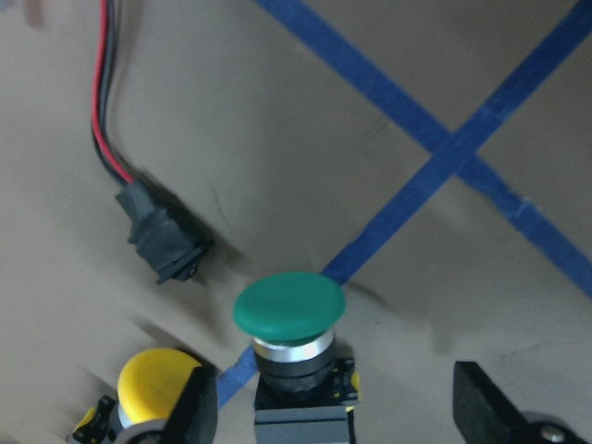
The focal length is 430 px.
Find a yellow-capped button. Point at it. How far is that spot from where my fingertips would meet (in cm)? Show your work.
Where the fingertips would meet: at (331, 377), depth ~ 16.0 cm
Yellow-capped button: at (154, 376), depth ~ 15.9 cm
Ahead = object depth - fingertip depth = 15.9 - 16.0 = -0.1 cm
Right of the fingertips ~ -6.6 cm
Down from the fingertips ~ -0.1 cm
Distance = sqrt(ahead**2 + right**2 + down**2) = sqrt((-0.1)**2 + (-6.6)**2 + (-0.1)**2) = 6.6 cm
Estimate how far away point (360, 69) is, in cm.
14.4
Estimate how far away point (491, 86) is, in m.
0.143
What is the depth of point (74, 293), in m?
0.173
